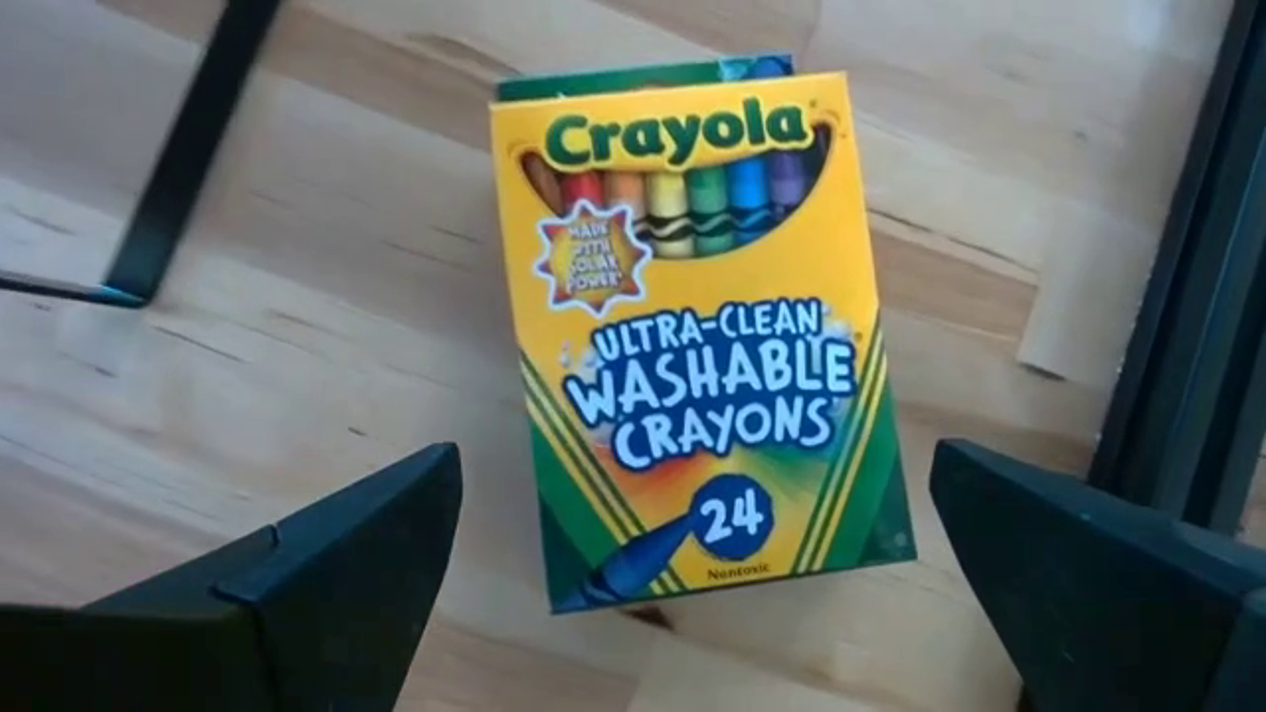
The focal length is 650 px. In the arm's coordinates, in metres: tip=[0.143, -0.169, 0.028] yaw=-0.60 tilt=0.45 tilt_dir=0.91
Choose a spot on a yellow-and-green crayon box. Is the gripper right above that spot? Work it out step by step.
Yellow-and-green crayon box: pixel (691, 339)
Where the gripper would land: (698, 463)
Error right in the image ≈ -0.001 m
Error up in the image ≈ 0.023 m
Image right, in the arm's axes = (cos(yaw), sin(yaw)) = (cos(-0.60), sin(-0.60)) = (0.825, -0.565)
Image up, in the arm's axes = (-sin(yaw), cos(yaw)) = (0.565, 0.825)
Move = error right × image right + error up × image up = -0.001 × (0.825, -0.565) + 0.023 × (0.565, 0.825) = (0.012, 0.020) m
Goal = tip + move = (0.143, -0.169) + (0.012, 0.020) = (0.155, -0.149) m
Length of the move = √(0.012² + 0.020²) = 0.023 m
Lined up (within 0.02 m)? 0.023 ≥ 0.02, so no
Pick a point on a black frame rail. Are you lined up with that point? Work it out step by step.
Black frame rail: pixel (1187, 258)
Where the gripper would land: (698, 463)
Error right in the image ≈ 0.124 m
Error up in the image ≈ 0.047 m
Image right, in the arm's axes = (cos(yaw), sin(yaw)) = (cos(-0.60), sin(-0.60)) = (0.825, -0.565)
Image up, in the arm's axes = (-sin(yaw), cos(yaw)) = (0.565, 0.825)
Move = error right × image right + error up × image up = 0.124 × (0.825, -0.565) + 0.047 × (0.565, 0.825) = (0.129, -0.031) m
Goal = tip + move = (0.143, -0.169) + (0.129, -0.031) = (0.272, -0.200) m
Length of the move = √(0.129² + (-0.031)²) = 0.133 m
Lined up (within 0.02 m)? 0.133 ≥ 0.02, so no
